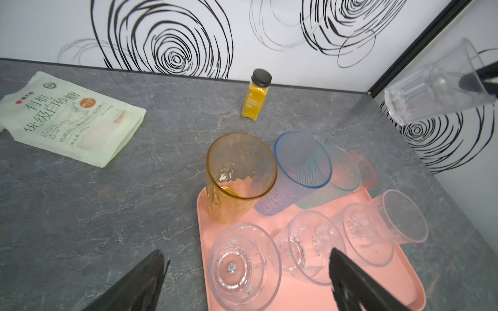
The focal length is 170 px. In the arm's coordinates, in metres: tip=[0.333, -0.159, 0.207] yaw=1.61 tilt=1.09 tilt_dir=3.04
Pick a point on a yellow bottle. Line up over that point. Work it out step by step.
Yellow bottle: at (260, 82)
Going straight down, the gripper lands at: (213, 275)
Gap right in the picture ≈ 0.059 m
Gap up in the picture ≈ 0.316 m
Picture right, in the arm's axes = (cos(yaw), sin(yaw)) = (cos(1.61), sin(1.61)) = (-0.039, 0.999)
Picture up, in the arm's axes = (-sin(yaw), cos(yaw)) = (-0.999, -0.039)
Move = gap right × picture right + gap up × picture up = 0.059 × (-0.039, 0.999) + 0.316 × (-0.999, -0.039) = (-0.318, 0.047) m
Target = tip + move = (0.333, -0.159) + (-0.318, 0.047) = (0.015, -0.112) m
Distance to move = √((-0.318)² + 0.047²) = 0.321 m
Already lined up (within 0.02 m)? 0.321 ≥ 0.02, so no
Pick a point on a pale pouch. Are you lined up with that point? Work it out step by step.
Pale pouch: at (56, 115)
Going straight down, the gripper lands at: (213, 275)
Gap right in the picture ≈ -0.291 m
Gap up in the picture ≈ 0.222 m
Picture right, in the arm's axes = (cos(yaw), sin(yaw)) = (cos(1.61), sin(1.61)) = (-0.039, 0.999)
Picture up, in the arm's axes = (-sin(yaw), cos(yaw)) = (-0.999, -0.039)
Move = gap right × picture right + gap up × picture up = -0.291 × (-0.039, 0.999) + 0.222 × (-0.999, -0.039) = (-0.210, -0.299) m
Target = tip + move = (0.333, -0.159) + (-0.210, -0.299) = (0.123, -0.458) m
Distance to move = √((-0.210)² + (-0.299)²) = 0.365 m
Lined up (within 0.02 m)? 0.365 ≥ 0.02, so no
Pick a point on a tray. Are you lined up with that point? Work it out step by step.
Tray: at (299, 295)
Going straight down, the gripper lands at: (213, 275)
Gap right in the picture ≈ 0.141 m
Gap up in the picture ≈ -0.023 m
Picture right, in the arm's axes = (cos(yaw), sin(yaw)) = (cos(1.61), sin(1.61)) = (-0.039, 0.999)
Picture up, in the arm's axes = (-sin(yaw), cos(yaw)) = (-0.999, -0.039)
Move = gap right × picture right + gap up × picture up = 0.141 × (-0.039, 0.999) + (-0.023) × (-0.999, -0.039) = (0.017, 0.142) m
Target = tip + move = (0.333, -0.159) + (0.017, 0.142) = (0.350, -0.017) m
Distance to move = √(0.017² + 0.142²) = 0.143 m
Lined up (within 0.02 m)? 0.143 ≥ 0.02, so no
